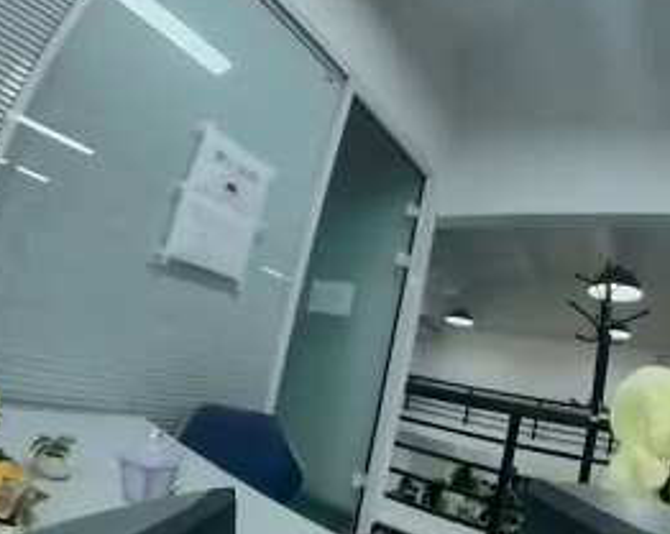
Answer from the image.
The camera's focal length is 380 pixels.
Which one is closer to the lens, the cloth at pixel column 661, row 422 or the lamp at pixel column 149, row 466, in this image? The cloth
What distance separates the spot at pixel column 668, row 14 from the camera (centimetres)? 156.4 cm
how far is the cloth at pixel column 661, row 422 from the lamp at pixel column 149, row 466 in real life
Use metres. 0.459 m
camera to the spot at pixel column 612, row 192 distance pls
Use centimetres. 189.9 cm
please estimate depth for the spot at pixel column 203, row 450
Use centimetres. 112.0 cm
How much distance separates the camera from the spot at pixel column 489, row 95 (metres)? 2.655 m
